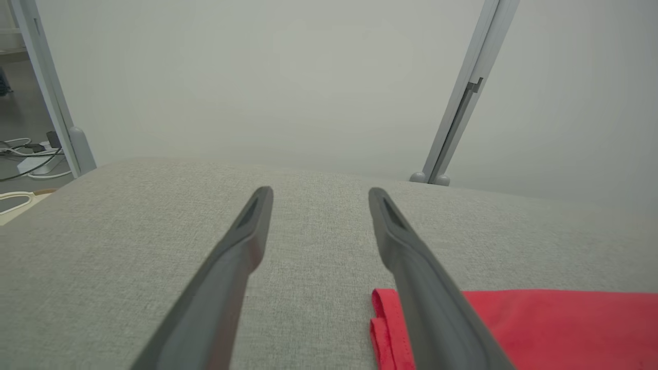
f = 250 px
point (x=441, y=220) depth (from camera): 31 cm
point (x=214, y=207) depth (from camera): 29 cm
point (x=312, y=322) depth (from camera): 18 cm
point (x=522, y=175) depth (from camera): 70 cm
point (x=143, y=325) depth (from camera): 17 cm
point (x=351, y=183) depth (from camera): 38 cm
